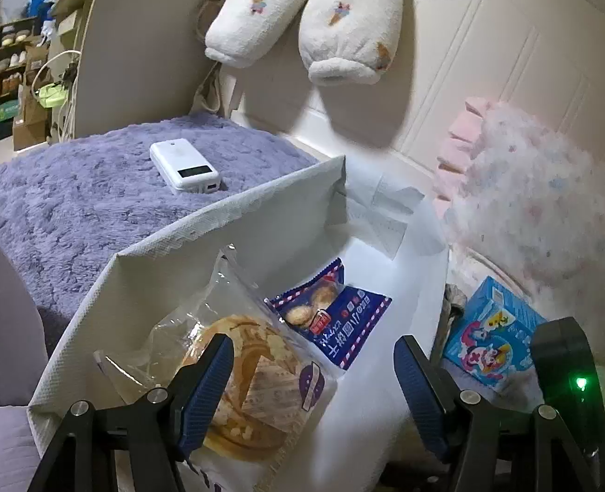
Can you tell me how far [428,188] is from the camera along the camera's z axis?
1.413 feet

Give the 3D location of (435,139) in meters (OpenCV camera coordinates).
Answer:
(0.209, -0.172, 0.399)

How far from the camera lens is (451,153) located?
355 mm

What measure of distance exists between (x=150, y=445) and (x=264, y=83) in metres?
0.618

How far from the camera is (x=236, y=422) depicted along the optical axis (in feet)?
0.380

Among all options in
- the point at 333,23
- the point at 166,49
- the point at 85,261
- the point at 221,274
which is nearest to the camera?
the point at 221,274

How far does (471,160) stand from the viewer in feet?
1.083

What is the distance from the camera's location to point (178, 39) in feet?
1.466

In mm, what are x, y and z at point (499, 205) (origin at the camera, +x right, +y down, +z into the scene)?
(233, -52, 281)

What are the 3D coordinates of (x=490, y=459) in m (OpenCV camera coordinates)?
(0.043, 0.049, 0.042)

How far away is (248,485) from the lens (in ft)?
0.366

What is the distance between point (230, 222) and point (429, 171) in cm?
35.9

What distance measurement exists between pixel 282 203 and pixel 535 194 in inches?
11.29

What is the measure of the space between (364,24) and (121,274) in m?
0.411

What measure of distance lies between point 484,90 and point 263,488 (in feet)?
1.703

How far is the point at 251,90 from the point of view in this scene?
551 mm

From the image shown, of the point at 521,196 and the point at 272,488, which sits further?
the point at 521,196

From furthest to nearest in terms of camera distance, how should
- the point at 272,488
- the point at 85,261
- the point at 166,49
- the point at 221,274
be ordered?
the point at 166,49
the point at 85,261
the point at 221,274
the point at 272,488

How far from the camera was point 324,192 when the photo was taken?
0.301m

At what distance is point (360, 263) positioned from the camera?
0.311m

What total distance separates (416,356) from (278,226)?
0.176 meters

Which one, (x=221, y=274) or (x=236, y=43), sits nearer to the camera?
(x=221, y=274)

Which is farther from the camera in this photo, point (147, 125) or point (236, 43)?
point (147, 125)
